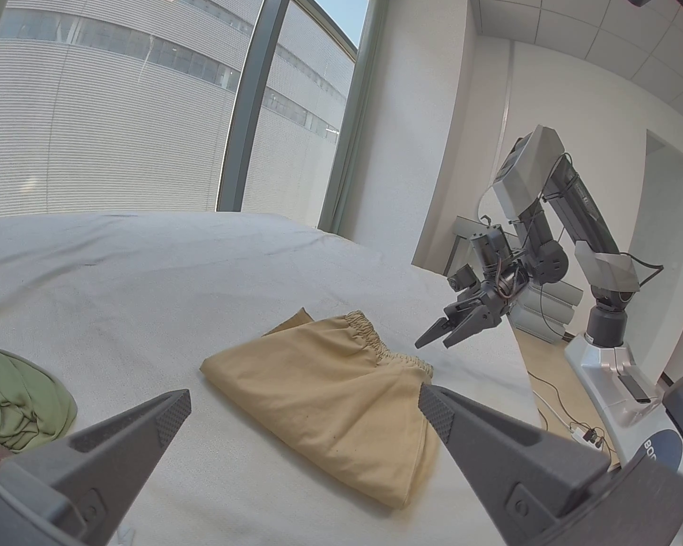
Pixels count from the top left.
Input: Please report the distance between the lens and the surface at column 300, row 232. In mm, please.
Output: 1212mm
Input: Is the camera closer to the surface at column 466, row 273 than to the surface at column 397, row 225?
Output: Yes
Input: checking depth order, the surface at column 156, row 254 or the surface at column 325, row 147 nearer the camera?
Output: The surface at column 156, row 254
